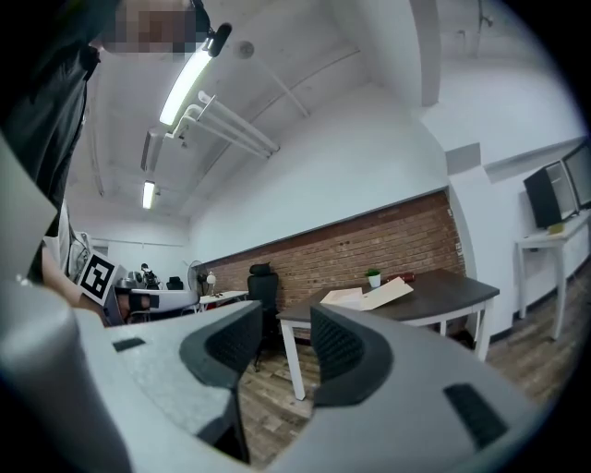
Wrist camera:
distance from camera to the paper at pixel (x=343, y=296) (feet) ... 3.1
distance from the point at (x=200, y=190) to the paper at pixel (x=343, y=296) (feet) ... 11.9
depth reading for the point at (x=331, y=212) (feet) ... 4.6
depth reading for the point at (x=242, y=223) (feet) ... 7.4
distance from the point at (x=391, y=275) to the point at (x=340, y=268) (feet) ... 1.7
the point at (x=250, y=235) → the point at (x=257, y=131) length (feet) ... 4.9
